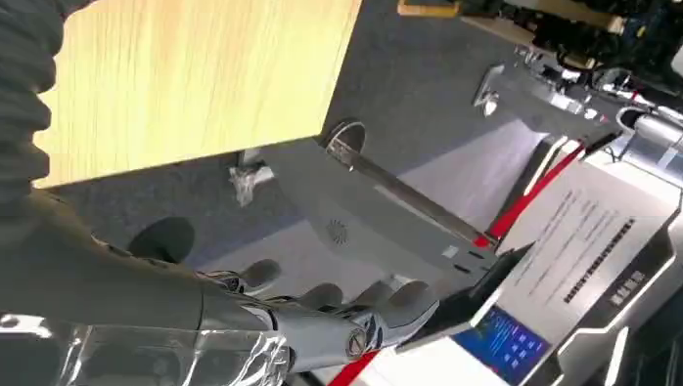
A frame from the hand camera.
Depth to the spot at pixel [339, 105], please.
6.8 ft.

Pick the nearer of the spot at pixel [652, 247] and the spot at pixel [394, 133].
The spot at pixel [394, 133].

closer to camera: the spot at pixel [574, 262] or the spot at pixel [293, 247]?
The spot at pixel [293, 247].

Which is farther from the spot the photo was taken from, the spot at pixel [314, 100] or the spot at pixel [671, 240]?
The spot at pixel [671, 240].

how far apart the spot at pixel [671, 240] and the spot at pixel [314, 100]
20.9 ft.

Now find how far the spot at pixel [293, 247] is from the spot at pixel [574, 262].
17.5 ft.

